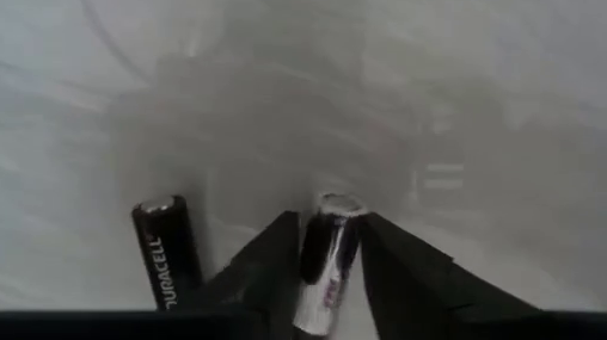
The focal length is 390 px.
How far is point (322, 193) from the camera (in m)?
0.107
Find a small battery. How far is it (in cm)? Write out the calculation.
Location: (160, 215)
Edge pixels: (143, 259), (194, 246)
Apparent size = √((194 − 143)² + (259 − 246)²) = 53 px
Actual size ≈ 1.3 cm
Depth = focal length × actual size ÷ apparent size = 390 × 1.3 ÷ 53 = 9.6 cm
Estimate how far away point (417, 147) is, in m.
0.102
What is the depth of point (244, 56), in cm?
9.6
